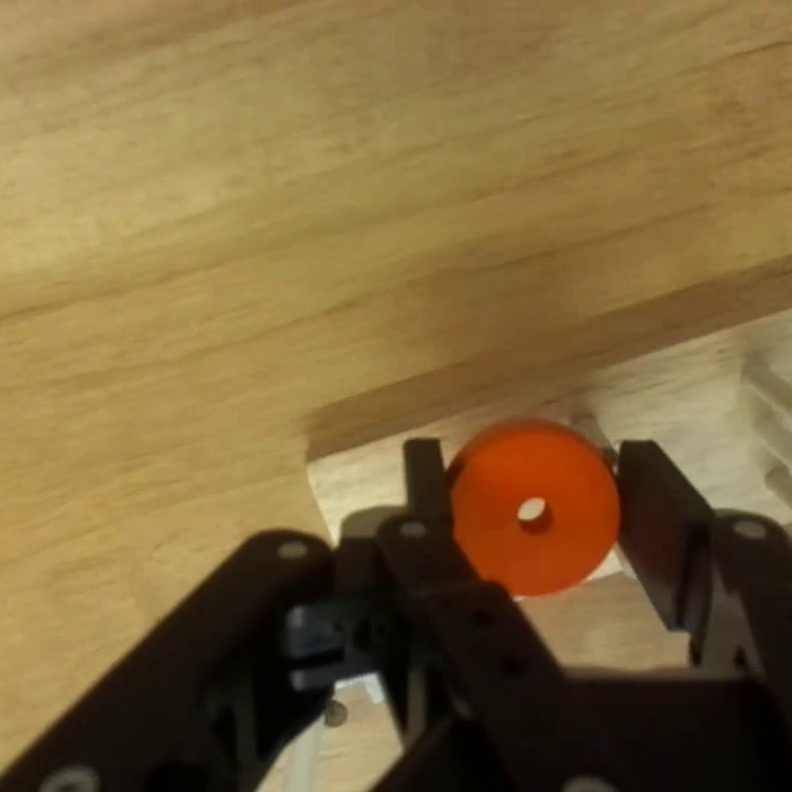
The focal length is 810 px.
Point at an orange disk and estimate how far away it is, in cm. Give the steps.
Location: (535, 496)
Endpoints: (527, 421), (544, 594)
Size in pixels = sqrt((544 - 527)^2 + (594 - 421)^2) = 174 px
Physical size ≈ 3.5 cm
Depth = focal length * physical size / size in pixels = 810 * 3.5 / 174 = 16.3 cm
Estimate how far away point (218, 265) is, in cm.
19.3
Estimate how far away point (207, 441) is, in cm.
20.7
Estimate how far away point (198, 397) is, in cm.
20.3
